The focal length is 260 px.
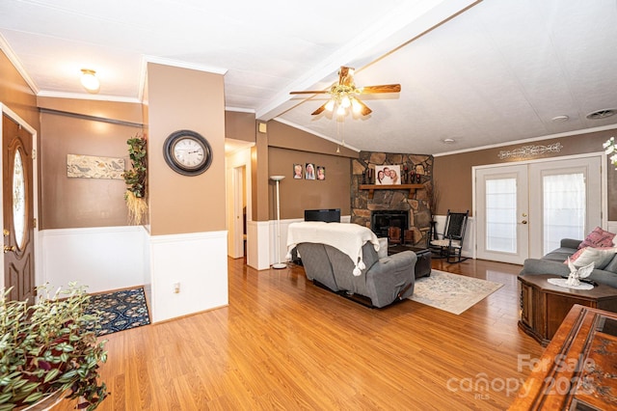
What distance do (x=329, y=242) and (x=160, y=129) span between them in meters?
2.29

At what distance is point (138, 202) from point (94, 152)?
1.01 metres

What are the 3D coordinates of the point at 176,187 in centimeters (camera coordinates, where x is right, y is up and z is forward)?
(-150, 20, 300)

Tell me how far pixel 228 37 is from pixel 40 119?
9.88 ft

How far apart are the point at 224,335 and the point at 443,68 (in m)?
3.73

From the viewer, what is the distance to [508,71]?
296cm

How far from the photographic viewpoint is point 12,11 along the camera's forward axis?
2.13 metres

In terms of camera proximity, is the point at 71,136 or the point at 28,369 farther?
the point at 71,136

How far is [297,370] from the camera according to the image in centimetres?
205

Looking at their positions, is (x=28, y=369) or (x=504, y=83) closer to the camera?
(x=28, y=369)

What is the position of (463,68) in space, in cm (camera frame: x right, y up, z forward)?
(174, 153, 297)

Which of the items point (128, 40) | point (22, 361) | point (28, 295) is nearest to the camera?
point (22, 361)

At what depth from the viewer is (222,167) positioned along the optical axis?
3.25 metres

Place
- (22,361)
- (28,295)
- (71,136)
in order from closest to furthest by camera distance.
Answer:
(22,361)
(28,295)
(71,136)

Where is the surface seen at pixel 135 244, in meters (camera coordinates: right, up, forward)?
(-2.72, -0.61, 4.14)

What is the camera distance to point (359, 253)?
2.85m

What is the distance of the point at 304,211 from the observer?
5660 mm

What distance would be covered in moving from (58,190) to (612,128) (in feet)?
27.9

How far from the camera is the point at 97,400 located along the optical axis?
88cm

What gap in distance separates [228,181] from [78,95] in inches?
126

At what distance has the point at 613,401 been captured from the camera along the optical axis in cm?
71

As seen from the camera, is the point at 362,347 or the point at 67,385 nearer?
the point at 67,385

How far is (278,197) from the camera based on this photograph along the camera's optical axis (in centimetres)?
518
